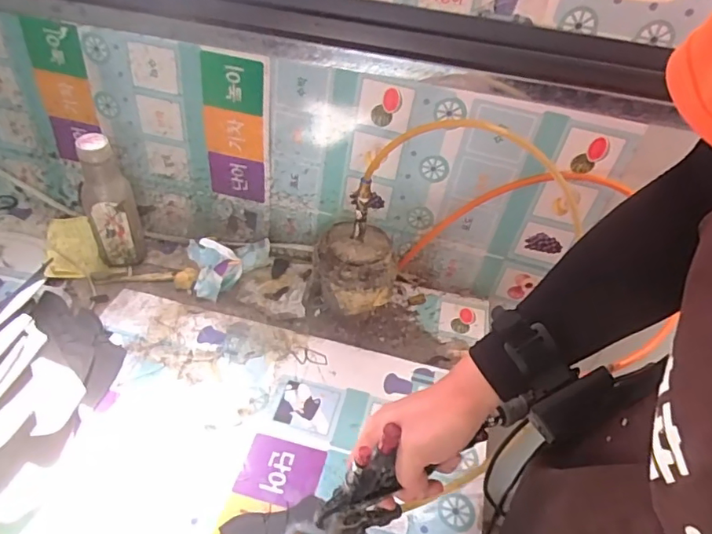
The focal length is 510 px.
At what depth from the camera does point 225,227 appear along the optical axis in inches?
32.73

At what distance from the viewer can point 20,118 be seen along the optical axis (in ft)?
2.68

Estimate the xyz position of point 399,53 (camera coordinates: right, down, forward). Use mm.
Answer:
(53, -255, 605)

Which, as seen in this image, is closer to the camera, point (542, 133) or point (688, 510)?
point (688, 510)

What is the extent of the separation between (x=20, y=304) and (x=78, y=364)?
0.326ft

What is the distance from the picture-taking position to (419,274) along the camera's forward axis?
31.91 inches

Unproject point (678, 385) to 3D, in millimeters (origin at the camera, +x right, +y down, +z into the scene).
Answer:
(157, 58, 246)

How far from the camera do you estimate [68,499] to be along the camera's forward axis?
51.2 centimetres

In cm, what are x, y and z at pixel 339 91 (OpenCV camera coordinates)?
(-2.1, -22.6, 65.1)

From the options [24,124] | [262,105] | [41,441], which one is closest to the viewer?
[41,441]

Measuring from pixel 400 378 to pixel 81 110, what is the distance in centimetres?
62.3

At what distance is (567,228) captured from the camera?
0.70 m

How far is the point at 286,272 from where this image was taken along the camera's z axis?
2.646ft

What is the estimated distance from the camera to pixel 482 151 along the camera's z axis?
0.65 m

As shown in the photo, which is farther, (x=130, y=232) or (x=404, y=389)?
(x=130, y=232)

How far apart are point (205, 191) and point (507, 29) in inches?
19.60

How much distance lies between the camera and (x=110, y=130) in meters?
0.78

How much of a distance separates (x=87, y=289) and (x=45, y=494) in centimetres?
31.6

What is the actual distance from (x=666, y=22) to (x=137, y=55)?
646 millimetres

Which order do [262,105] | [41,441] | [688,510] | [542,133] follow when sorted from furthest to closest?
[262,105] > [542,133] > [41,441] > [688,510]

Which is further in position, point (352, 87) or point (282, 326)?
point (282, 326)

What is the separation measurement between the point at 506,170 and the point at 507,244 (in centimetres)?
12.3

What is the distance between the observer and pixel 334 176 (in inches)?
28.87
